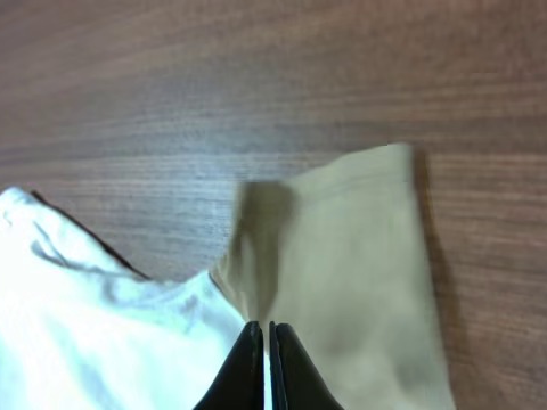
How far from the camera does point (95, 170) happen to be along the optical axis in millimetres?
223

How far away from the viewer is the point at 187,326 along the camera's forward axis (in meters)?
0.16

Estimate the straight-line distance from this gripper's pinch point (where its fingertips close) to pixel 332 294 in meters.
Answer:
0.05

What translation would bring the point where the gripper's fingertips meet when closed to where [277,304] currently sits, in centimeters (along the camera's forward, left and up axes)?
(5.4, -0.2, -0.5)

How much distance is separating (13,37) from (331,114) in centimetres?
29.4

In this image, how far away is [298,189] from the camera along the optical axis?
0.15m

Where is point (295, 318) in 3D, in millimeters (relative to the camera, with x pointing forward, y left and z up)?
(145, -9, -44)

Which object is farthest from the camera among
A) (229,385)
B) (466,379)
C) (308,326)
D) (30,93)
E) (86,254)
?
(30,93)

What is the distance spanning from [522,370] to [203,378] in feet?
0.39

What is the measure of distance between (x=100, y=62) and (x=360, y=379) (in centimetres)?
23.4

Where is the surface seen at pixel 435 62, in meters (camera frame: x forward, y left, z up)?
(0.136, -0.060, 0.053)

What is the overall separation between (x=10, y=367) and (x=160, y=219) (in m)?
0.14

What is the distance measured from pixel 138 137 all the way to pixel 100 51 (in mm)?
76

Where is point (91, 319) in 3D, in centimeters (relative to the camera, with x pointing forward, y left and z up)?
(19.5, 9.6, -6.1)

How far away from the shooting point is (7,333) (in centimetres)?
23.1

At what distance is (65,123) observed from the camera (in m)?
0.24

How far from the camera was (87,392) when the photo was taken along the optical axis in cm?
19.2

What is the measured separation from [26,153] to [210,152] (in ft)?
0.55

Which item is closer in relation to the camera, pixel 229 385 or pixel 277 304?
pixel 229 385

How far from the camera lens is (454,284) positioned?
123 mm

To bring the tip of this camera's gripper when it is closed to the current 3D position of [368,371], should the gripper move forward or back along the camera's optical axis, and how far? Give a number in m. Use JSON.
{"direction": "forward", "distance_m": 0.035}

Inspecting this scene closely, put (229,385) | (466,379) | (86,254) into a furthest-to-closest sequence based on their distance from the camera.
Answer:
1. (86,254)
2. (466,379)
3. (229,385)

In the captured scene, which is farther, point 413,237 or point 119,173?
point 119,173

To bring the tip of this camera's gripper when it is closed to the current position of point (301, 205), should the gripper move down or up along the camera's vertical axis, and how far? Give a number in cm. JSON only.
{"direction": "up", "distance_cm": 3.4}

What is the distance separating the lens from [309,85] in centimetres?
16.0

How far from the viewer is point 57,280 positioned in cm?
20.9

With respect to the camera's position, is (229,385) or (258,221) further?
(258,221)
